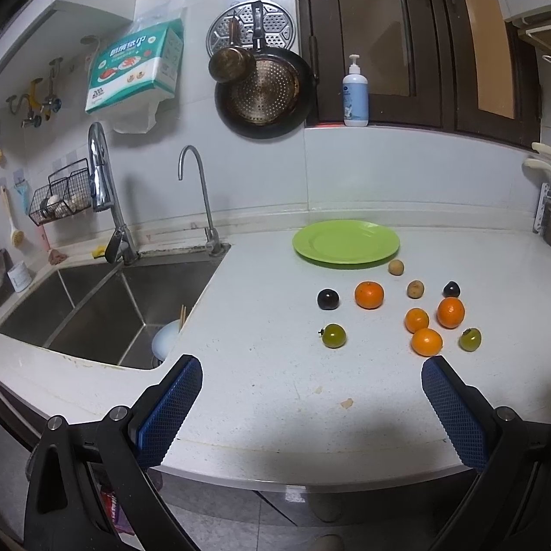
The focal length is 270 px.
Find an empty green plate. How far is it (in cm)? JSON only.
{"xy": [347, 241], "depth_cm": 55.8}
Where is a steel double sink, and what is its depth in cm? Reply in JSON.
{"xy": [94, 299], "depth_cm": 48.3}
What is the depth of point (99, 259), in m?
0.626
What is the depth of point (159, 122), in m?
0.501
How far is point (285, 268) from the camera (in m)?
0.484
